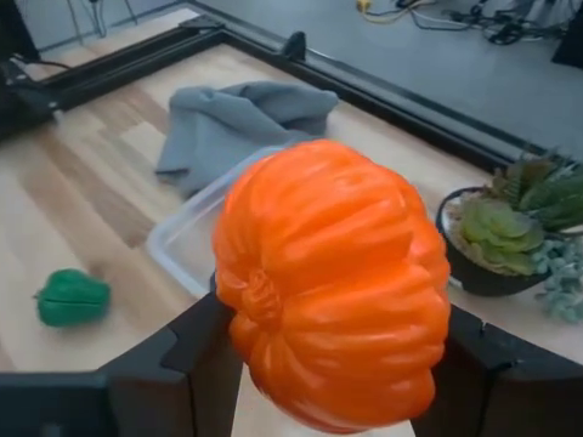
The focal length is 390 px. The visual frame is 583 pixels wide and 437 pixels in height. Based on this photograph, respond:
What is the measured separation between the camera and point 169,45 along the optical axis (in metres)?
0.658

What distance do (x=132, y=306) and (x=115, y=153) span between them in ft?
0.752

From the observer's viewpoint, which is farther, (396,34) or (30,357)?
(396,34)

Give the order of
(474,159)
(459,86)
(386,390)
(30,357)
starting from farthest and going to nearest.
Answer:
(459,86) > (474,159) > (30,357) > (386,390)

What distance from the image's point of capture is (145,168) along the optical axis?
47.3 cm

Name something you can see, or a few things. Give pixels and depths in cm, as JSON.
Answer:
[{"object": "orange toy pumpkin", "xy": [328, 243], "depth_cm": 6.9}]

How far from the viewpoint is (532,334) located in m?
0.340

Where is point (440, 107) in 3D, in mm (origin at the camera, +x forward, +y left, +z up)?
(2136, -789, 592)

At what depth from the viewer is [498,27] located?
2.711 metres

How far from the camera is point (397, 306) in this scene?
67 millimetres

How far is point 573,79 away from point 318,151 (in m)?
2.861

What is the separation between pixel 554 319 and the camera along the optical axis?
0.349 m

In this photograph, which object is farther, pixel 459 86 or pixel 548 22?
pixel 548 22

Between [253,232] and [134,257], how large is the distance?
343 millimetres

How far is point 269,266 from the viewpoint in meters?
0.073

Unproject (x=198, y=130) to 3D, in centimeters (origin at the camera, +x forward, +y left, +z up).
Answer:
(44.1, 10.5, 9.9)

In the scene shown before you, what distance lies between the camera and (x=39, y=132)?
0.518m

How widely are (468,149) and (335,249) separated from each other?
1.540 feet
